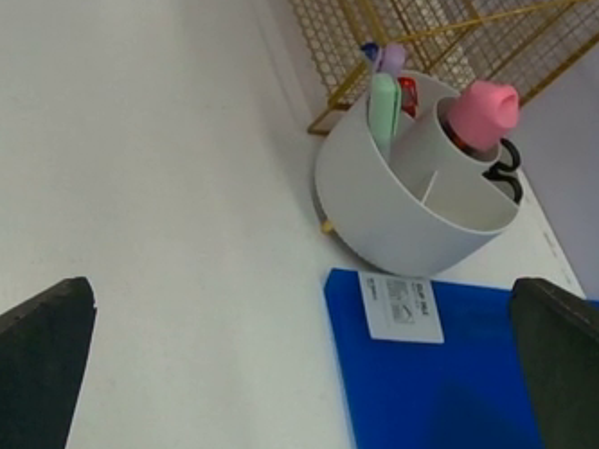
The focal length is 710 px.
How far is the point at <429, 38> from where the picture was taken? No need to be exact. Approx. 76 centimeters.
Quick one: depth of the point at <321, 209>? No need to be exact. Approx. 56 centimeters.
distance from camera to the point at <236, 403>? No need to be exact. Approx. 44 centimeters.
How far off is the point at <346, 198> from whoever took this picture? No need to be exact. Approx. 52 centimeters.
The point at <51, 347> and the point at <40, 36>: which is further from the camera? The point at <40, 36>.
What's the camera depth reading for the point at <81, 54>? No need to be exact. Approx. 52 centimeters.
